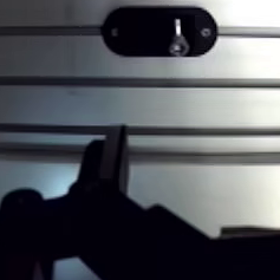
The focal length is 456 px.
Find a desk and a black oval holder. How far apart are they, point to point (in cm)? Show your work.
Desk: pixel (252, 105), depth ≈ 43.8 cm
Black oval holder: pixel (132, 32), depth ≈ 40.3 cm
Gap across the image ≈ 13.3 cm
Depth gap = 43.8 − 40.3 = 3.5 cm
Total distance = √(gap across the image² + depth gap²) = √(13.3² + 3.5²) = 13.8 cm
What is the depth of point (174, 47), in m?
0.367
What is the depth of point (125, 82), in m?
0.435
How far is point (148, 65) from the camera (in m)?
0.427
